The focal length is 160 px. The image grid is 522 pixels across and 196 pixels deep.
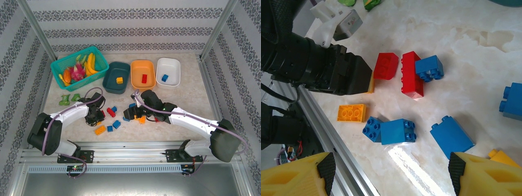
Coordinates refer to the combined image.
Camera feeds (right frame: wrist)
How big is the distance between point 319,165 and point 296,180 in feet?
0.044

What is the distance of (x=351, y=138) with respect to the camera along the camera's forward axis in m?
0.304

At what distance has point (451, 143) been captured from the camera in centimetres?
17.8

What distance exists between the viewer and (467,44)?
0.228 meters

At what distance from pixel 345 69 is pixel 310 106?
264mm

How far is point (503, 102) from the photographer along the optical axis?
0.544ft

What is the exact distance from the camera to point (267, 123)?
31.2 cm

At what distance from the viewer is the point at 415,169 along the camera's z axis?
0.225 metres

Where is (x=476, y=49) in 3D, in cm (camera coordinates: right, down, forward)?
(11.7, -7.0, 21.9)

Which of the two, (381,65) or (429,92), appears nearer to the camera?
(429,92)

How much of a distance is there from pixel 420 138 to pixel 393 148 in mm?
47

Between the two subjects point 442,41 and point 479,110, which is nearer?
point 479,110

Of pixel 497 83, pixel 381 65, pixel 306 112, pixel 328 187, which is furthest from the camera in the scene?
pixel 306 112

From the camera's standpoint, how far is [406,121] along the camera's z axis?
0.731 ft

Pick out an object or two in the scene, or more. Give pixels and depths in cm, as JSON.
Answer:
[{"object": "rail", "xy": [338, 143], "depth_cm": 32.6}, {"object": "legos", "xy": [412, 75], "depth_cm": 22.7}]

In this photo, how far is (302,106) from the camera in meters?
0.421

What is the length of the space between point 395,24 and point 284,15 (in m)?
0.216

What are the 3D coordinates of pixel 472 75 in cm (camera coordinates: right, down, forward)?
(10.9, -3.2, 21.4)
